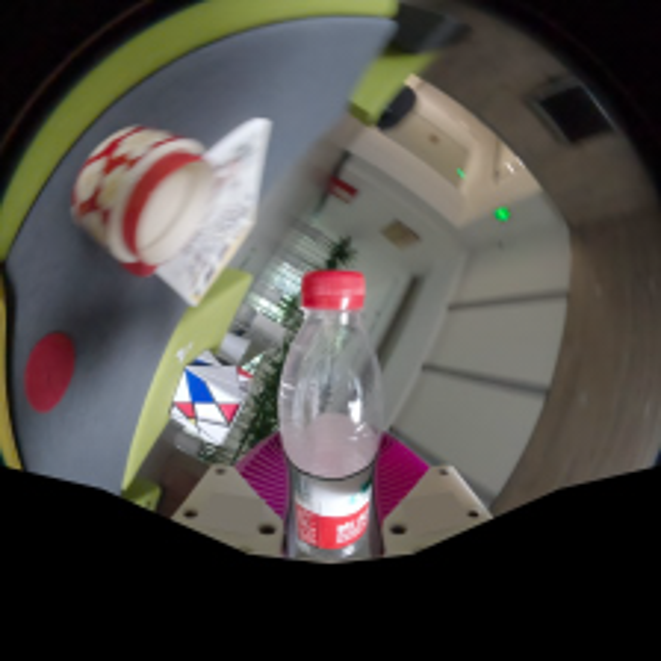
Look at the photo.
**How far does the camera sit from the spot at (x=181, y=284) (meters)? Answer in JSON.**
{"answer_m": 0.370}

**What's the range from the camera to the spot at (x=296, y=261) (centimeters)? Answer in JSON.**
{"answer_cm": 658.0}

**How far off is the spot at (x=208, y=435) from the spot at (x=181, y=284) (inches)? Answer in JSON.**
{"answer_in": 22.5}

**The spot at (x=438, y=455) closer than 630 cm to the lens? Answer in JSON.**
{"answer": true}

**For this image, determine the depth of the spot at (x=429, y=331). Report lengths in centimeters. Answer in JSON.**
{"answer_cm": 450.7}

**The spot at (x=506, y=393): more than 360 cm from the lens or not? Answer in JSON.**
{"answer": false}

